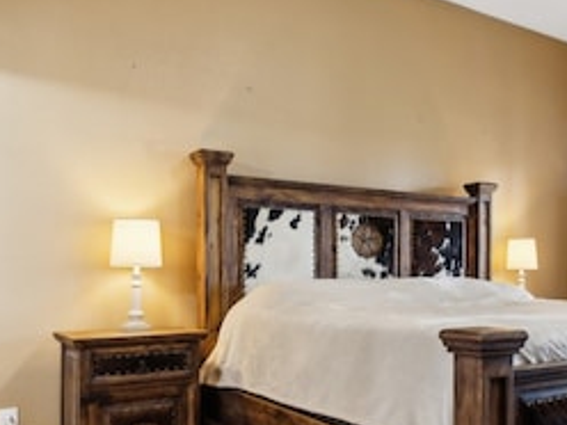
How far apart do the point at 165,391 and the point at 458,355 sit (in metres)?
1.80

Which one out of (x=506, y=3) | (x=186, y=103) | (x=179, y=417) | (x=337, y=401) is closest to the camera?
(x=337, y=401)

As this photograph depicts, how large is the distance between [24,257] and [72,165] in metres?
0.47

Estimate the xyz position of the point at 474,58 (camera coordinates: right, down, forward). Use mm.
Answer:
(1378, -1109, 4846)

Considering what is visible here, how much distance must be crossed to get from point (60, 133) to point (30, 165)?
0.66 feet

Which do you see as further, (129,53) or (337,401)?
(129,53)

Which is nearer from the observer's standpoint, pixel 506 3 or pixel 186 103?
pixel 186 103

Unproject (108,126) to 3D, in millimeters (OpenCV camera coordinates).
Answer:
(-798, -396, 3628)

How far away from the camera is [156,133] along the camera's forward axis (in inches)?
147

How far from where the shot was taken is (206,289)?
3.61 meters

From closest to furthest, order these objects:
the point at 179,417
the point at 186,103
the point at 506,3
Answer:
1. the point at 179,417
2. the point at 186,103
3. the point at 506,3

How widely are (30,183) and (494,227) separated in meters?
3.00

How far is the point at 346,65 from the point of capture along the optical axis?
4.32 m

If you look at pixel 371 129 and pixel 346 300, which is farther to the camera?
pixel 371 129

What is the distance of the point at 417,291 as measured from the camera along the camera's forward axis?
3.59 m

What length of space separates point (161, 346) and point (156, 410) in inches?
11.4

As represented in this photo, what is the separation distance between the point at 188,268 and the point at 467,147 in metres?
2.17

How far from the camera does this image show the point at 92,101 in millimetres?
3604

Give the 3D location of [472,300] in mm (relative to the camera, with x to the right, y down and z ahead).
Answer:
(1051, 487, 3659)

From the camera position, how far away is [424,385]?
192cm

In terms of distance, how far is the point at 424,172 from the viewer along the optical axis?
453 centimetres

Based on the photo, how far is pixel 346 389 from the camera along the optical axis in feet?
7.64

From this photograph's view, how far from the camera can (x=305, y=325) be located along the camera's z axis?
9.06 feet
